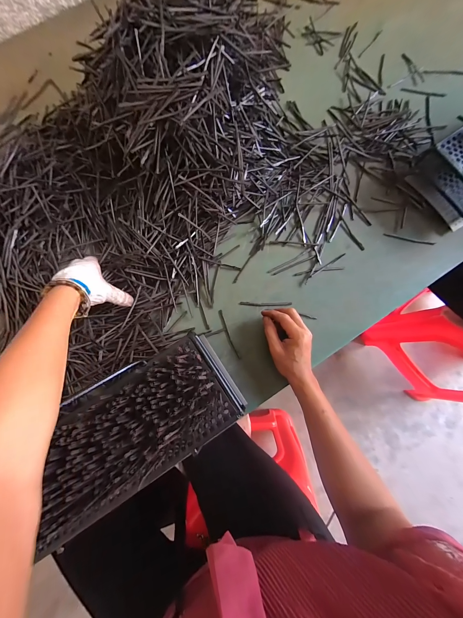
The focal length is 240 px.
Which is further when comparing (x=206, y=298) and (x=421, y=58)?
(x=421, y=58)

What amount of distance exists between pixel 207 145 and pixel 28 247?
406 mm

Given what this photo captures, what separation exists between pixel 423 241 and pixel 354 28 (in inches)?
22.37

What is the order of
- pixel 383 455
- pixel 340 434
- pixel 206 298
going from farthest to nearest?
pixel 383 455, pixel 206 298, pixel 340 434

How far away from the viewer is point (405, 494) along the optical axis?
94.8cm

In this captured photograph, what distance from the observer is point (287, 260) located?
0.467 metres

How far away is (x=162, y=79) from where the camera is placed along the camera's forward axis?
1.169 feet

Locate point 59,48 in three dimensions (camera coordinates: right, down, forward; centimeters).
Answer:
(-42.4, -64.0, 57.8)

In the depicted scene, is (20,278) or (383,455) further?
(383,455)

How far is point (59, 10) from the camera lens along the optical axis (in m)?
0.616

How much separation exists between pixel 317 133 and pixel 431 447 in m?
1.291

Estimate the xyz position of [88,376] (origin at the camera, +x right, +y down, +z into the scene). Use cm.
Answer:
(-25.5, 12.0, 42.0)

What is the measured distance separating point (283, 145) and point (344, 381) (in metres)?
0.916

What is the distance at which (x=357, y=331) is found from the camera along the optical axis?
0.431 meters

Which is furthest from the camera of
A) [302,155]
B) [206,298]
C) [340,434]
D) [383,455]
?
[383,455]

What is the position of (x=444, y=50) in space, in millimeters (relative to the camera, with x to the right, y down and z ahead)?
(491, -595, 542)

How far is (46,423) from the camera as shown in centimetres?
22.1

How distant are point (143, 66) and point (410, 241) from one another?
1.864ft

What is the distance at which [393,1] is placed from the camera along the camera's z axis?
598 mm

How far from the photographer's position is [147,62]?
1.227 ft

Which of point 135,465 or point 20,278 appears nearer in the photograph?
point 135,465

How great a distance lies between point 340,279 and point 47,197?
1.964ft

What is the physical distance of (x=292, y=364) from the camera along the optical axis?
1.232ft
